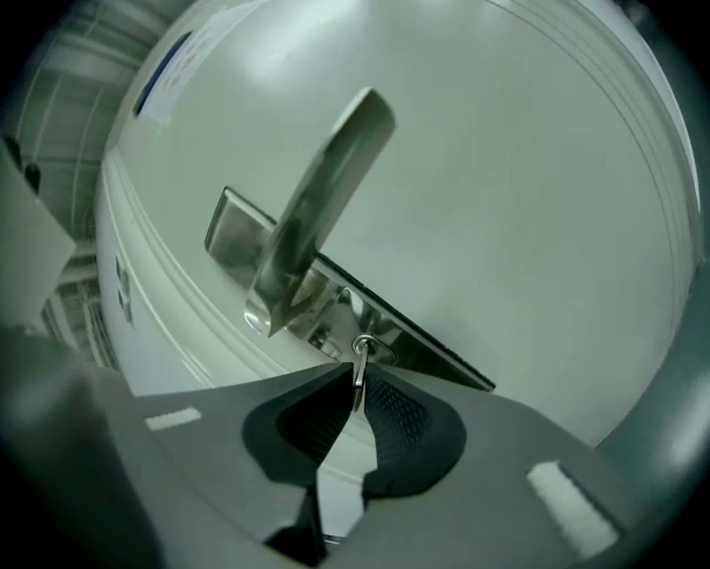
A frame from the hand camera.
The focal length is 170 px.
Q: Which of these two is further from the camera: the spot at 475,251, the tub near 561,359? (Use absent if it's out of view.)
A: absent
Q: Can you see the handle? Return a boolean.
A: true
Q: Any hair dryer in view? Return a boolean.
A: false
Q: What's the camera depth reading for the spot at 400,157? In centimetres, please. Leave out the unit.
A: 10.0
